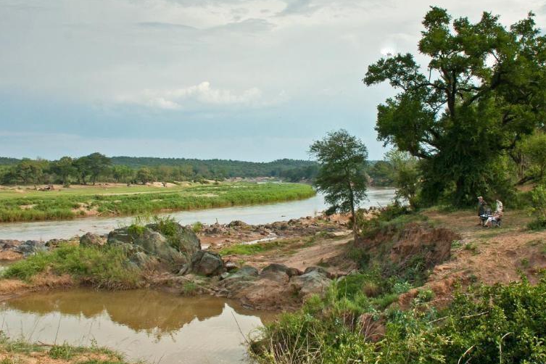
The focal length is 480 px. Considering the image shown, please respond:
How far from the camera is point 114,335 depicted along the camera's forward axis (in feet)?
51.9

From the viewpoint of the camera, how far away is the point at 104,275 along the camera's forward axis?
71.6ft

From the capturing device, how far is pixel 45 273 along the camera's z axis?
882 inches

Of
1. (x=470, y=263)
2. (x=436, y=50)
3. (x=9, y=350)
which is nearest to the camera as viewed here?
(x=9, y=350)

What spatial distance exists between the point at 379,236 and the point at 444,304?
41.1 feet

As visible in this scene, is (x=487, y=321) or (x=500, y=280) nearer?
(x=487, y=321)

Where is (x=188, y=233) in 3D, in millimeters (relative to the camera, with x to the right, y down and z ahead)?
(-4712, 2868, 26903)

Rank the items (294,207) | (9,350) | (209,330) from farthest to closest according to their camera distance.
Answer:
(294,207)
(209,330)
(9,350)

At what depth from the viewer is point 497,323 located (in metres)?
6.49

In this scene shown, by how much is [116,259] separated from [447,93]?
17949 mm

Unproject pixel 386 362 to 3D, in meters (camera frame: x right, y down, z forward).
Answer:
(1.63, 2.60, 6.90)

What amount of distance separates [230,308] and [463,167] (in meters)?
12.6

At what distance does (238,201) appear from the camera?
76.4m

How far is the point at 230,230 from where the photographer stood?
42.0 m

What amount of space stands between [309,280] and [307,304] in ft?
12.8

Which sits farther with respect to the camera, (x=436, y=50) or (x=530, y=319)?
(x=436, y=50)

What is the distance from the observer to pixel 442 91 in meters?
24.0

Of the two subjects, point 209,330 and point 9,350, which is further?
point 209,330

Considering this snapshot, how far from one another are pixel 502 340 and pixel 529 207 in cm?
1414

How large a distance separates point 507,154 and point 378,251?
12.7 meters

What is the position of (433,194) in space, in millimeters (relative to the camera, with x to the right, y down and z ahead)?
(8477, 672, 25208)

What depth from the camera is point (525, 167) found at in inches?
1425

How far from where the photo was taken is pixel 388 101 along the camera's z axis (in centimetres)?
2422
